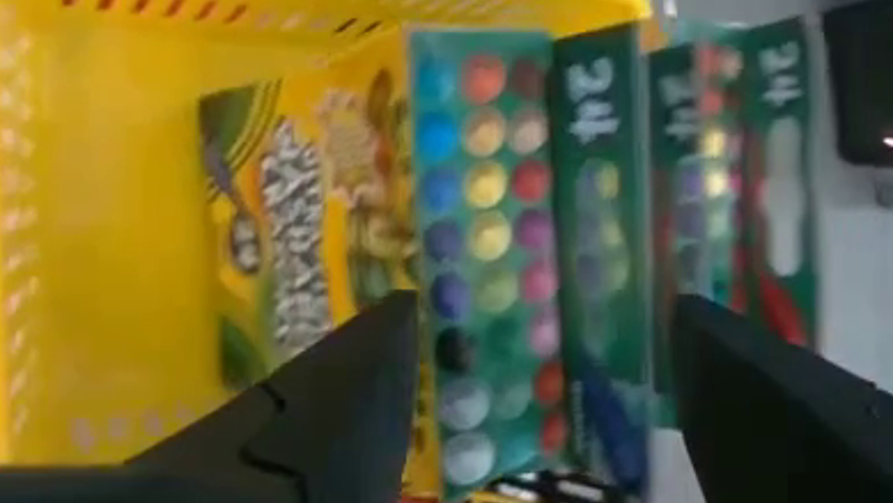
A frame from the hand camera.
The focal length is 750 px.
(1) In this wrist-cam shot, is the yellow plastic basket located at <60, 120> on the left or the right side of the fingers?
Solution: left
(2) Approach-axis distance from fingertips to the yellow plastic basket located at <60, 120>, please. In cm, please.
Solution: 6.5 cm
